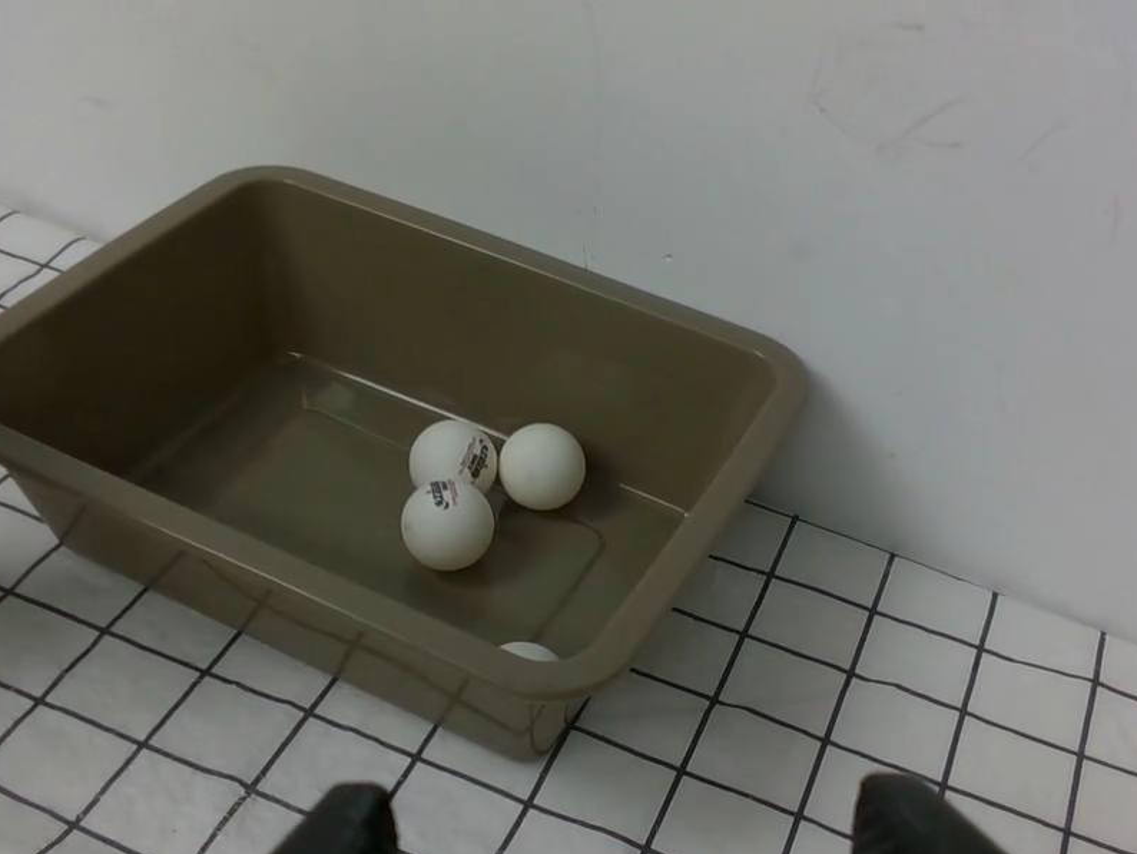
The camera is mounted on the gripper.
### What's the actual width across the ball located at 447,520? In millimetres, please.
39

